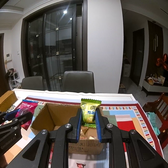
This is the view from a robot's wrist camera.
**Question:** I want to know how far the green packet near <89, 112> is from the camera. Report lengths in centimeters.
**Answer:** It's 10.4 cm away.

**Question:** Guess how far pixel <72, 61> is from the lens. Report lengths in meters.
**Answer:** The camera is 1.412 m from pixel <72, 61>.

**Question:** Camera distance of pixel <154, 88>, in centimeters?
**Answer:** I'd estimate 153.4 cm.

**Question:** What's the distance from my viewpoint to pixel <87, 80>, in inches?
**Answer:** Around 35.2 in.

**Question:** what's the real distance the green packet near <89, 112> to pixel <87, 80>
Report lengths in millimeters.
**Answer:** Roughly 796 mm.

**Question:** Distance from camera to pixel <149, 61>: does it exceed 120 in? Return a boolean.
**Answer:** false

